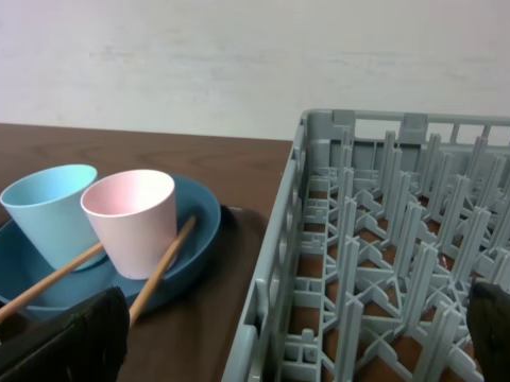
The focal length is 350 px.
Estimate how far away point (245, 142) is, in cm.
61.7
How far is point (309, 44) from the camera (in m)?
0.541
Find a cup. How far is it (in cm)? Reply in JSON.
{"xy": [129, 201], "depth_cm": 32.3}
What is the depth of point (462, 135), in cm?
50.0
